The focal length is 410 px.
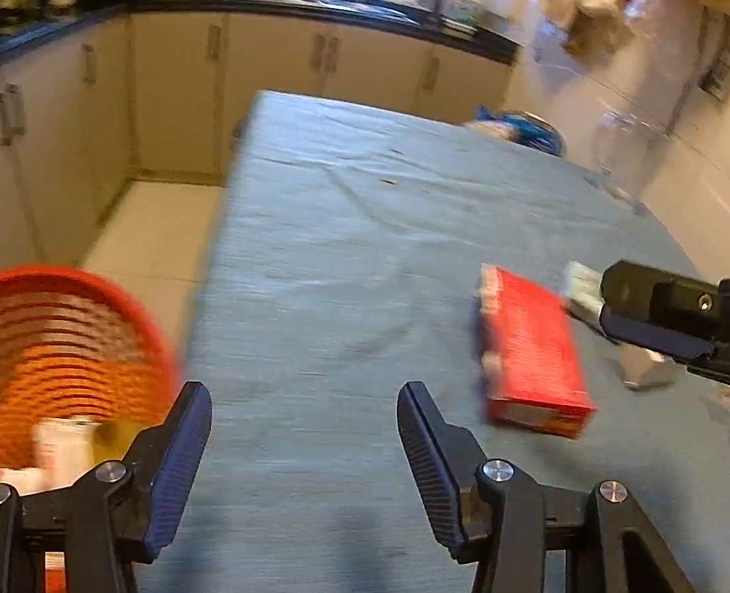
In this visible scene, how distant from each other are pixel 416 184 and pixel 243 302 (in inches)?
9.63

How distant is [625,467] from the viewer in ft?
0.718

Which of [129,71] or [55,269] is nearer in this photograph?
[55,269]

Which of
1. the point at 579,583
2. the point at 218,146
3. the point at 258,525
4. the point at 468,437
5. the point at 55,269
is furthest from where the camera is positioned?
the point at 218,146

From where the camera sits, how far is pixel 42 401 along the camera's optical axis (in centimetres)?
24.0

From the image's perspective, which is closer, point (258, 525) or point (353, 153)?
point (258, 525)

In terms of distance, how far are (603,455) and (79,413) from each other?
0.381 m

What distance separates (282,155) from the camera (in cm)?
38.8

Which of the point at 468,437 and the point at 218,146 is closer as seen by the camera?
the point at 468,437

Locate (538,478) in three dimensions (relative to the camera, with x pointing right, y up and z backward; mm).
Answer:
(102, -102, -202)

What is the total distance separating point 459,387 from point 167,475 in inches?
7.45

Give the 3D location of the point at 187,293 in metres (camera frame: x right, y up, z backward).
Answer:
(-0.537, 0.006, -1.162)

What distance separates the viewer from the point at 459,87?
4.536 ft

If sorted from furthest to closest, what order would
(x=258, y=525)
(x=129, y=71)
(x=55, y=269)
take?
(x=129, y=71)
(x=55, y=269)
(x=258, y=525)

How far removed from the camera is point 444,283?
0.994 ft

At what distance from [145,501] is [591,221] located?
56.1 centimetres

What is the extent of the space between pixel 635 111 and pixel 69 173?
5.040ft

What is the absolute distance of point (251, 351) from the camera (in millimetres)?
215

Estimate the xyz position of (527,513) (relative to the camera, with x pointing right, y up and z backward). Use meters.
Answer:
(0.032, -0.041, -0.066)

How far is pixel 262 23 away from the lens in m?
1.142

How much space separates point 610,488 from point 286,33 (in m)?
1.490

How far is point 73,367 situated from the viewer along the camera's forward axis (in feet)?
0.777

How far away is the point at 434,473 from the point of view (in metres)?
0.086
